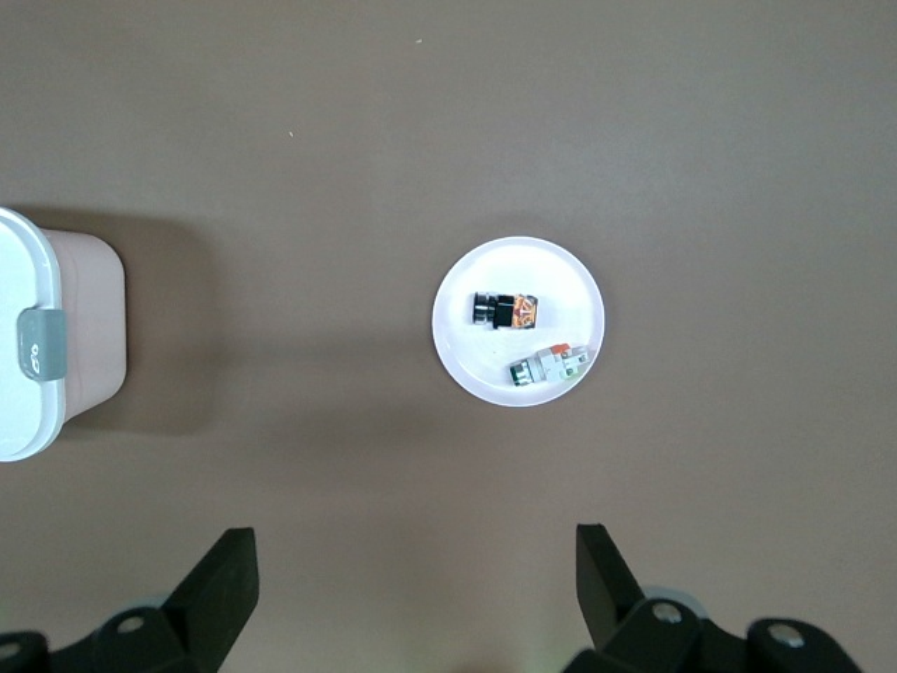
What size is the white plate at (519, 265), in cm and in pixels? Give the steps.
Real size: about 18.5 cm
Edges: (432, 321), (603, 321)
Size in pixels = 603 - 432 = 171 px
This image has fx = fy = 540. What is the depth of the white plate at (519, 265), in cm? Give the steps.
Distance from the camera = focal length * real size / size in pixels = 540 * 18.5 / 171 = 58.4 cm
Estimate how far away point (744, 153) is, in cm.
55.7
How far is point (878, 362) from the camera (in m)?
0.579
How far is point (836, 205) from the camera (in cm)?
55.8
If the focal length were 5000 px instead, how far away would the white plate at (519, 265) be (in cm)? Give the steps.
Distance from the camera = focal length * real size / size in pixels = 5000 * 18.5 / 171 = 540.9 cm
